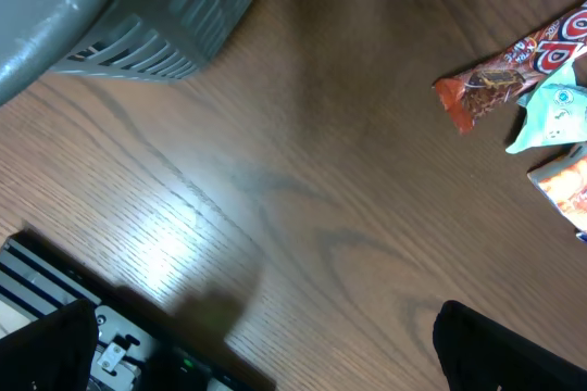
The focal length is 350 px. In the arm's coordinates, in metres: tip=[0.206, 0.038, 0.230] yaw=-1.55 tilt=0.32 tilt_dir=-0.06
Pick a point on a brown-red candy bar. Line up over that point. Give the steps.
Brown-red candy bar: at (512, 71)
Where the gripper would land: (257, 196)
Offset right in the image ≈ 0.215 m
Offset up in the image ≈ 0.113 m
Image right, in the arm's axes = (cos(yaw), sin(yaw)) = (cos(-1.55), sin(-1.55)) = (0.021, -1.000)
Image up, in the arm's axes = (-sin(yaw), cos(yaw)) = (1.000, 0.021)
Move = offset right × image right + offset up × image up = 0.215 × (0.021, -1.000) + 0.113 × (1.000, 0.021) = (0.118, -0.213) m
Target = tip + move = (0.206, 0.038) + (0.118, -0.213) = (0.324, -0.175) m
Distance to move = √(0.118² + (-0.213)²) = 0.244 m
Lined up already (within 0.02 m)? 0.244 ≥ 0.02, so no
